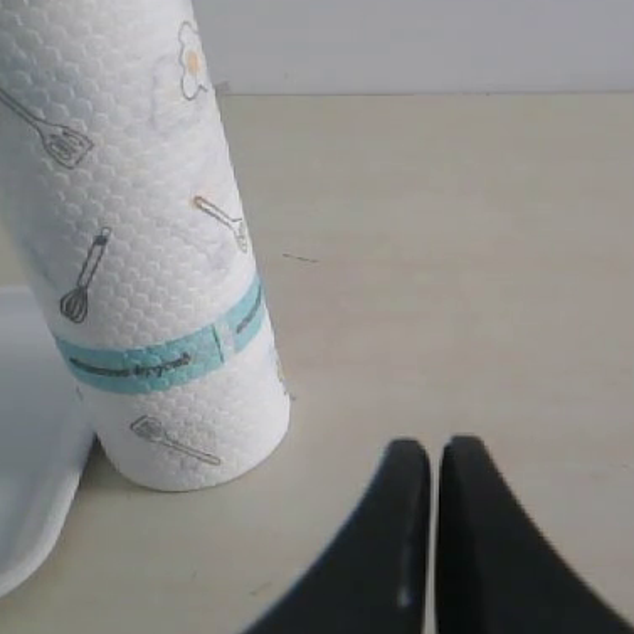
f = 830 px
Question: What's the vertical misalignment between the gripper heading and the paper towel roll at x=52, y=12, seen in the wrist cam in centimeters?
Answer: 5.9 cm up relative to the gripper axis.

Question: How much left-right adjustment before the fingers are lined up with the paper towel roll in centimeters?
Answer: Estimate: 10.5 cm to the left.

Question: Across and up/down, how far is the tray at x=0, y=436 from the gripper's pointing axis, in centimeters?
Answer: Move 19.3 cm to the left and 12.5 cm down.

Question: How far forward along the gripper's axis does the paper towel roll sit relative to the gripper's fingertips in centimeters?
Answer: That'd be 14.0 cm.

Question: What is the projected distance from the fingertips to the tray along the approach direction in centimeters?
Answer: That'd be 22.5 cm.

